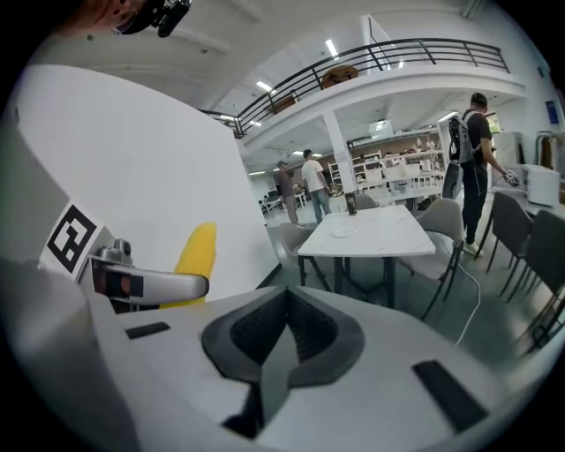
Prompt: how far between the spot at pixel (358, 132) and the spot at pixel (242, 186)
[metres]
Response: It comes to 4.90 meters.

Prompt: how far away is the spot at pixel (333, 104) from the camera in this shot
[metres]
Response: Looks like 2.03 meters.

Prompt: Quick check: how far is the spot at pixel (282, 231) from the spot at pixel (333, 104)? [metres]
Response: Best guess: 2.76 meters.

Prompt: Say which is more distant from the camera: the spot at pixel (282, 231) or the spot at pixel (253, 255).
Response: The spot at pixel (253, 255) is more distant.

Prompt: Depth difference? the spot at pixel (358, 132) vs. the spot at pixel (321, 124). [metres]
Response: by 0.91 meters

Prompt: At what distance from the camera does the spot at pixel (387, 121) appear? [metres]
Response: The depth is 1.71 meters.

